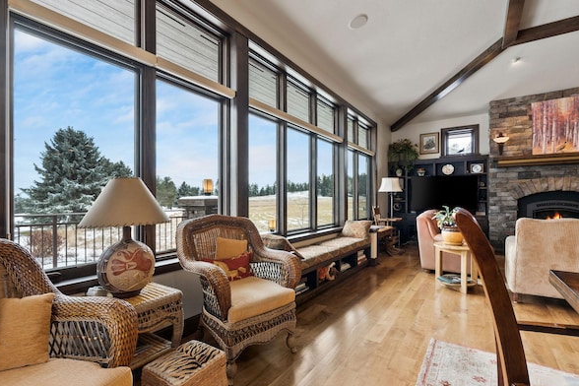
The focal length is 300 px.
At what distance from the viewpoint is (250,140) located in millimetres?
3410

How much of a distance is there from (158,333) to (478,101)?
7.06 m

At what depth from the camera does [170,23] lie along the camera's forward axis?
8.32 feet

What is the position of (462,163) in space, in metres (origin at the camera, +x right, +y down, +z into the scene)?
(3.95, -0.67, 6.78)

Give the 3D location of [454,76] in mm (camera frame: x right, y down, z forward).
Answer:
(3118, -2207, 5618)

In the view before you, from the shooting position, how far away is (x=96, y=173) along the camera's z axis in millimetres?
2053

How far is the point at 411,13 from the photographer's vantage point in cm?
357

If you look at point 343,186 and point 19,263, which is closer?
point 19,263

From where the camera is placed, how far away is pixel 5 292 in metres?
1.32

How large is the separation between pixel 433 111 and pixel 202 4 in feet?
19.4

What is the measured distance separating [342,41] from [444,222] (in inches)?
108

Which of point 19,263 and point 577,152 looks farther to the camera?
point 577,152

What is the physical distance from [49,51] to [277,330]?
233 cm

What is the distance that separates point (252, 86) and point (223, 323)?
8.42 feet

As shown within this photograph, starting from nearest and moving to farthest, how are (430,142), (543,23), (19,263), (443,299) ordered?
(19,263) → (443,299) → (543,23) → (430,142)

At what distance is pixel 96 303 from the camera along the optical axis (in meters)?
1.30

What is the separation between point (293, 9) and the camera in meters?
3.09

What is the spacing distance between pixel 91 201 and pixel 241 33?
2.09m

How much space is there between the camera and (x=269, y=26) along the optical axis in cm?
330

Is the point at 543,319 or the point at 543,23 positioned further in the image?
the point at 543,23

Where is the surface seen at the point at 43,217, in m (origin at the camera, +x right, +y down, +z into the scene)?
(-1.52, 0.15, 1.82)

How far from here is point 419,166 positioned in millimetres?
7298

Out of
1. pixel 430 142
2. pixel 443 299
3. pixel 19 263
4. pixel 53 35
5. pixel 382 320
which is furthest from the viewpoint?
pixel 430 142
